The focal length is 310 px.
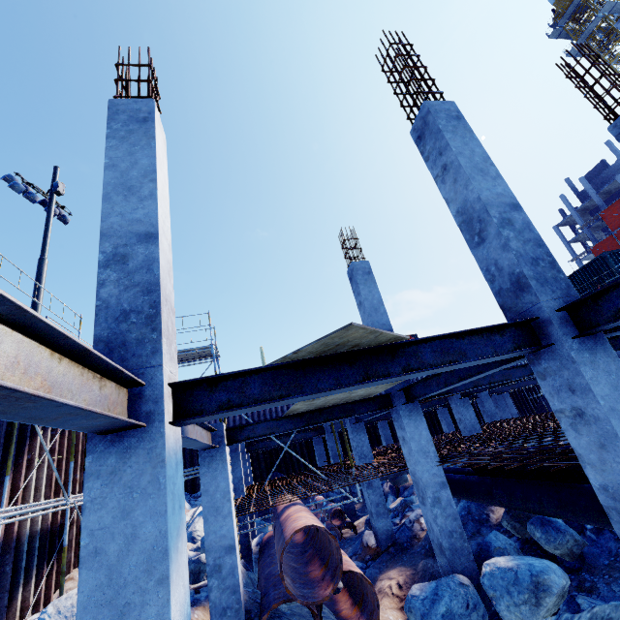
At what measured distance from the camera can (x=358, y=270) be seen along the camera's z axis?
32.1ft

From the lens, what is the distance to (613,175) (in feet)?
175

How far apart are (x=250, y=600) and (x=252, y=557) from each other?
4145 millimetres

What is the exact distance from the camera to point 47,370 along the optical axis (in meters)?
1.72

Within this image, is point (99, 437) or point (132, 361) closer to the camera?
point (99, 437)

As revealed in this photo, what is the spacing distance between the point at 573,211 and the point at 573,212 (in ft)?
0.91

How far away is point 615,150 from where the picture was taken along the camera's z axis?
52.3 m

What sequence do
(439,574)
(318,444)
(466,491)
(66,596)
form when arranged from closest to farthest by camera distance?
(66,596)
(439,574)
(466,491)
(318,444)

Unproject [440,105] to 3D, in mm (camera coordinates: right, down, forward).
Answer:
(2289, -3599, 5445)

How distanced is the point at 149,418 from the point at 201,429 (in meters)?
3.72

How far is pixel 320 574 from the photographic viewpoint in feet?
23.0

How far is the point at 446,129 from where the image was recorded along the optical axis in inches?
203

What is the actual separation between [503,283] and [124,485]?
494 centimetres

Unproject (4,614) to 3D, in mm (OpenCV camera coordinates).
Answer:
(-7518, 7494, 7625)

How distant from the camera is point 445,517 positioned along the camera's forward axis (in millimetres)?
7145

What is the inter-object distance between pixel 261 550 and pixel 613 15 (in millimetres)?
64687

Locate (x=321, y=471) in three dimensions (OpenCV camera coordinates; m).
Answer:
(0.47, 6.81, 13.09)

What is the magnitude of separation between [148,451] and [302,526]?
524 centimetres

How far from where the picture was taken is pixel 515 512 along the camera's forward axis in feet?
26.8

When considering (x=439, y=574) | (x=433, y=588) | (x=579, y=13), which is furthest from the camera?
(x=579, y=13)

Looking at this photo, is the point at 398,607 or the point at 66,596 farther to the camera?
the point at 398,607

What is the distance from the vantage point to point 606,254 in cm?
1898

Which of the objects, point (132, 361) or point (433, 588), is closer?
point (132, 361)
